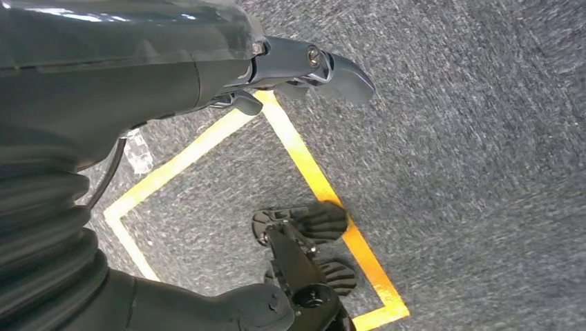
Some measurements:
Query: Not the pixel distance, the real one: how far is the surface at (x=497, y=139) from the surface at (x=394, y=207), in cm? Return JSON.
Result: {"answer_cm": 21.2}
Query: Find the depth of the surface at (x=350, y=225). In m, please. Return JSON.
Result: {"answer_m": 0.610}
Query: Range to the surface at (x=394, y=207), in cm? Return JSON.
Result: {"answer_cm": 58.0}
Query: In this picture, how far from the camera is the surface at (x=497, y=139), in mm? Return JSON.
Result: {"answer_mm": 514}
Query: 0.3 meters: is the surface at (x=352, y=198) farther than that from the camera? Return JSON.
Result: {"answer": true}
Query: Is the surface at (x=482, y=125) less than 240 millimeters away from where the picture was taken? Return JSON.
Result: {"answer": false}
